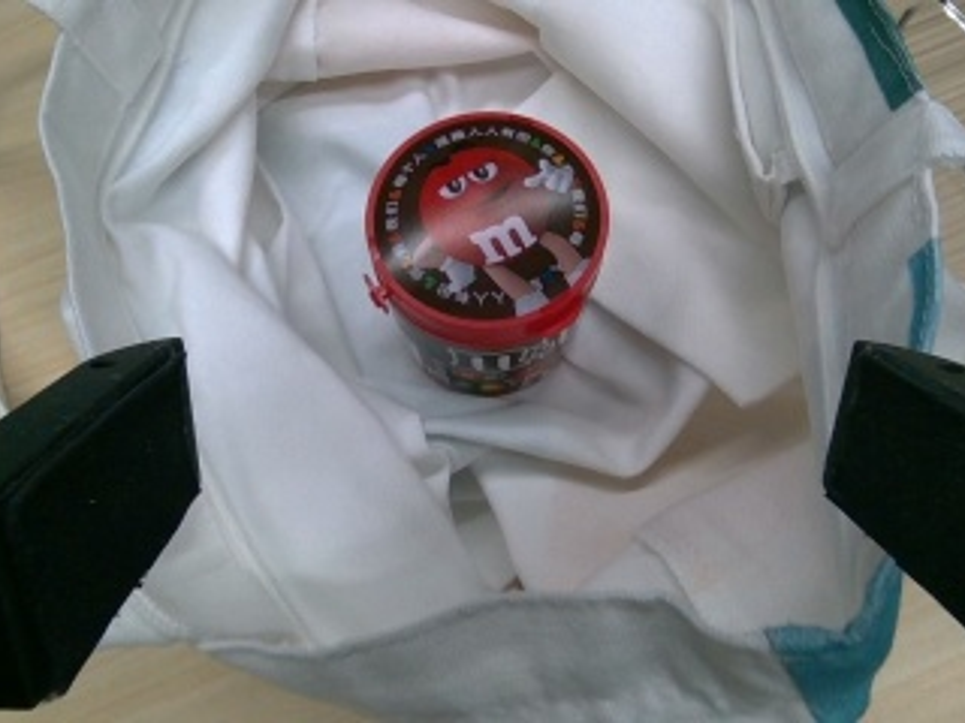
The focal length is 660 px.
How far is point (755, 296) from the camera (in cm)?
22.5
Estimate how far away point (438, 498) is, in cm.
18.3
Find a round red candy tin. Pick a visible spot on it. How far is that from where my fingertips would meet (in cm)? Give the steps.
Where the fingertips would meet: at (520, 405), depth ~ 11.4 cm
Round red candy tin: at (490, 197), depth ~ 17.0 cm
Forward = object depth - fingertip depth = 17.0 - 11.4 = 5.6 cm
Right of the fingertips ~ -0.3 cm
Down from the fingertips ~ -5.0 cm
Distance = sqrt(forward**2 + right**2 + down**2) = sqrt(5.6**2 + (-0.3)**2 + (-5.0)**2) = 7.5 cm
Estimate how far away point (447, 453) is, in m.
0.187
